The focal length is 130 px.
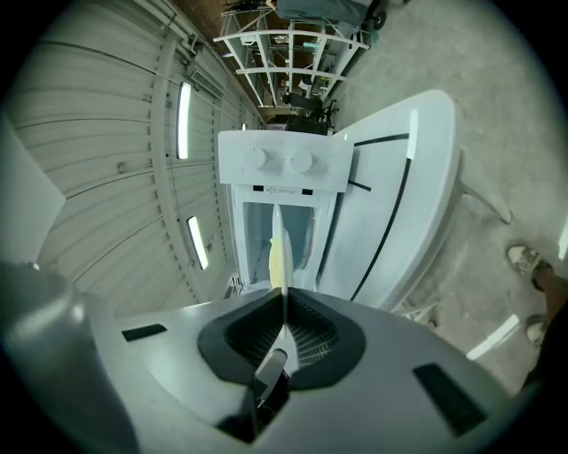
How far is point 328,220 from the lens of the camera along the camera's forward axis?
0.979 ft

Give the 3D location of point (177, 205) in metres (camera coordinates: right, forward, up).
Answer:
(-1.936, 2.039, 0.362)

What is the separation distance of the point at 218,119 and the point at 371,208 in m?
3.92

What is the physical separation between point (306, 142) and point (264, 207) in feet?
1.25

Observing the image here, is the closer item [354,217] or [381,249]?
[381,249]

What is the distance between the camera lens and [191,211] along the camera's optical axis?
245.5cm

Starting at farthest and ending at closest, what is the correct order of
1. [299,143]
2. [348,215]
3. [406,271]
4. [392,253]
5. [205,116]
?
[205,116], [348,215], [299,143], [392,253], [406,271]

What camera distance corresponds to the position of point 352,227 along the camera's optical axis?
239 mm

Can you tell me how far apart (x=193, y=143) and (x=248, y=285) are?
3071 mm

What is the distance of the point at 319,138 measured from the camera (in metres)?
0.20

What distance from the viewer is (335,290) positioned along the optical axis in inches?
11.13

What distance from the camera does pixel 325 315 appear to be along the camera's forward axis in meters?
0.07

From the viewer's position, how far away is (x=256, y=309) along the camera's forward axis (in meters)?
0.07

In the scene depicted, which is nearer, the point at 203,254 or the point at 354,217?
the point at 354,217

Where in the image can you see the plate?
[279, 253]

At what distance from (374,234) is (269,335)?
0.594 feet

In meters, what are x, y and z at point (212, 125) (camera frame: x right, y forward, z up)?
(-1.760, 2.582, 2.434)

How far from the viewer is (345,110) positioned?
1687mm
